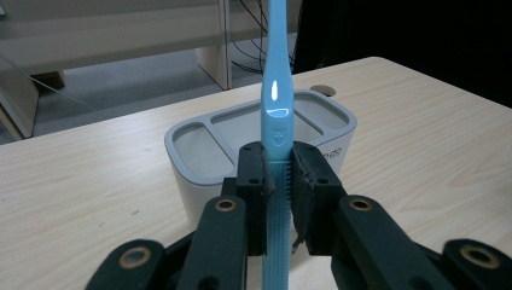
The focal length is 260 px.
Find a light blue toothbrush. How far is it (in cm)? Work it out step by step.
Location: (275, 86)
Edge pixels: (263, 144), (292, 144)
Apparent size = 292 − 263 = 29 px
Physical size ≈ 1.0 cm
Distance from the camera = focal length × physical size ÷ apparent size = 260 × 1.0 ÷ 29 = 9.0 cm
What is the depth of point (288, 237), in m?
0.099
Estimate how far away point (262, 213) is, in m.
0.076
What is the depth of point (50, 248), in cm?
24.0
